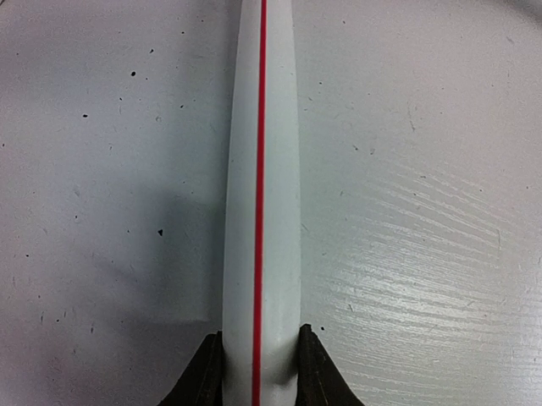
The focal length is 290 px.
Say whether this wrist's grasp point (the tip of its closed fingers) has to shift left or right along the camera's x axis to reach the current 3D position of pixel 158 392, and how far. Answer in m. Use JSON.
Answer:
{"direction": "left", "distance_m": 0.044}

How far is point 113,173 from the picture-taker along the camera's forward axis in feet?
0.405

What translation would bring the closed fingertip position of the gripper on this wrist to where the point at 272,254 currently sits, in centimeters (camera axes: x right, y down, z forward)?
(0.3, -3.2, 0.5)

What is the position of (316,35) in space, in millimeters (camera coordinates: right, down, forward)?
(28, -87, 136)

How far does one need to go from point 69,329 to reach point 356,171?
14.9 centimetres

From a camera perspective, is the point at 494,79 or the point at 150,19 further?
the point at 150,19

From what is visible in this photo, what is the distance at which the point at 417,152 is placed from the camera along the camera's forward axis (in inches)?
4.51

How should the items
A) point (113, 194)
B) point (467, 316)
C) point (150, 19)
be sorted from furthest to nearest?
point (150, 19)
point (113, 194)
point (467, 316)

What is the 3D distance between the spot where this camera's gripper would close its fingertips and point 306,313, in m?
0.019

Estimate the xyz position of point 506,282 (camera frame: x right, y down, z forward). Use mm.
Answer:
(110, 39, 95)

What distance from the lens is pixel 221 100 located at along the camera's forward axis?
0.129 metres

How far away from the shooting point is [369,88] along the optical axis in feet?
0.410

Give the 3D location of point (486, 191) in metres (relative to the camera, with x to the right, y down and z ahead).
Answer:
(0.104, -0.003, 0.107)

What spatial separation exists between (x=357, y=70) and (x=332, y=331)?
11.9cm

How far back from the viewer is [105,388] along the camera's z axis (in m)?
0.097

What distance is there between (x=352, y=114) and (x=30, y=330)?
19.4cm

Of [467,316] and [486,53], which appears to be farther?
[486,53]

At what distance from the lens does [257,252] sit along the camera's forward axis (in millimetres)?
99

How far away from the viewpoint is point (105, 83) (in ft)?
0.459

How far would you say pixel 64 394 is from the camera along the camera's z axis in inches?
3.76

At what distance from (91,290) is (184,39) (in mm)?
140

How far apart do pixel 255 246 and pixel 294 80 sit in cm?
7.7

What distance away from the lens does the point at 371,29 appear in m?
0.136

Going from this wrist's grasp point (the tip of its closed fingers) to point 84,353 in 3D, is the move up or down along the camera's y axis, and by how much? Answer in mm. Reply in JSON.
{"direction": "down", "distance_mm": 20}

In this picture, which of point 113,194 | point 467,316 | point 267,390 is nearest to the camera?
point 267,390

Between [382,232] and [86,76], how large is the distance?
183 millimetres
